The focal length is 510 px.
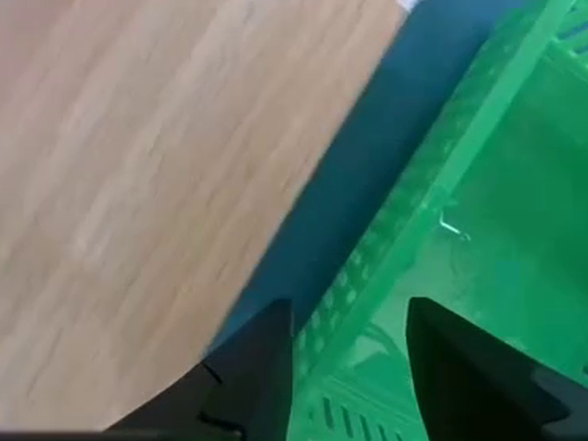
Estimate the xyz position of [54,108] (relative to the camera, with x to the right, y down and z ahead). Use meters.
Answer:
(-0.048, -0.022, 0.106)

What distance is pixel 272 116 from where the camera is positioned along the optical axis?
10.9 centimetres

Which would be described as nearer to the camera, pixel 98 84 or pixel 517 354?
pixel 517 354

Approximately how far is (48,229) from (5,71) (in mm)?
32

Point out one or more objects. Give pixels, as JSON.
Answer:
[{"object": "shelf-side wall", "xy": [350, 351]}]

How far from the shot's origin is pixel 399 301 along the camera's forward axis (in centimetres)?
15.7

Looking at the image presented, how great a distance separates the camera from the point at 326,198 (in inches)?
6.02

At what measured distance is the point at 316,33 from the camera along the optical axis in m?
0.108

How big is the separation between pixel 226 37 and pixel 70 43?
0.101 ft

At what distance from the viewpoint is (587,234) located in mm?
161

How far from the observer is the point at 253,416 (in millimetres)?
64

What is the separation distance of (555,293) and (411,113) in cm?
7.6

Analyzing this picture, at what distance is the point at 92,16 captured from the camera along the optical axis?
0.105m

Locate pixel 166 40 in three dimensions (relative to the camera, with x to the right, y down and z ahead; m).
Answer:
(-0.026, -0.036, 0.107)

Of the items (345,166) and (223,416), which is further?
(345,166)

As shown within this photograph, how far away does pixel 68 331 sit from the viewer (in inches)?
4.39

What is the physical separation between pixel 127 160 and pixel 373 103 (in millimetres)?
75

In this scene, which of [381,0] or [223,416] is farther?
[381,0]
